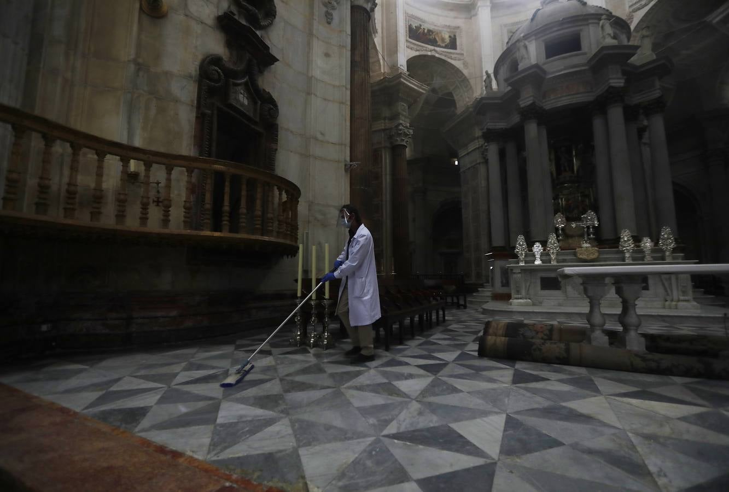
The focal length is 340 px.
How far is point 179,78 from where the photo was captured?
5.41 metres

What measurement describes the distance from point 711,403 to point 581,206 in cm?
1194

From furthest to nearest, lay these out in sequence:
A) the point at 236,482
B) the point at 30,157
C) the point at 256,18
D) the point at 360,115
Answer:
the point at 360,115 > the point at 256,18 > the point at 30,157 > the point at 236,482

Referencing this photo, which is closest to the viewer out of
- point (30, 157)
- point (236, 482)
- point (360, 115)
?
point (236, 482)

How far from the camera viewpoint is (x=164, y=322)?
190 inches

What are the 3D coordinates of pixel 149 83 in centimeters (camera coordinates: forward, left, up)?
(512, 323, 245)

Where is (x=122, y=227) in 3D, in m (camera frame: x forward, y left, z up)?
(3.88, 2.75, 0.21)

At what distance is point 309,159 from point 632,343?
6680 millimetres

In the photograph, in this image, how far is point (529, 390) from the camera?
2.75m

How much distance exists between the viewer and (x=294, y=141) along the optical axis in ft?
25.2

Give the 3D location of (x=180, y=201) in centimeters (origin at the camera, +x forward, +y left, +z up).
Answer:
(515, 279, 67)

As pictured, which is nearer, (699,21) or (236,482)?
(236,482)

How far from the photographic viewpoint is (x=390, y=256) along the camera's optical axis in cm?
1356

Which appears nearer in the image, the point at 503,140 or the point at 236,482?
the point at 236,482

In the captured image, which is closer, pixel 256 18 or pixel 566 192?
pixel 256 18

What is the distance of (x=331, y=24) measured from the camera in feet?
28.6

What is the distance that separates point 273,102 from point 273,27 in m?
1.87

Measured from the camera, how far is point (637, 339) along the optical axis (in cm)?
369

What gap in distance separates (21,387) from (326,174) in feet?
20.9

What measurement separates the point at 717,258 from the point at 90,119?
2224cm

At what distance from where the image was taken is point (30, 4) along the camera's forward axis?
4359 mm

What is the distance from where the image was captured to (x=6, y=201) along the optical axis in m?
3.26

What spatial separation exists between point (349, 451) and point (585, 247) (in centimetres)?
940
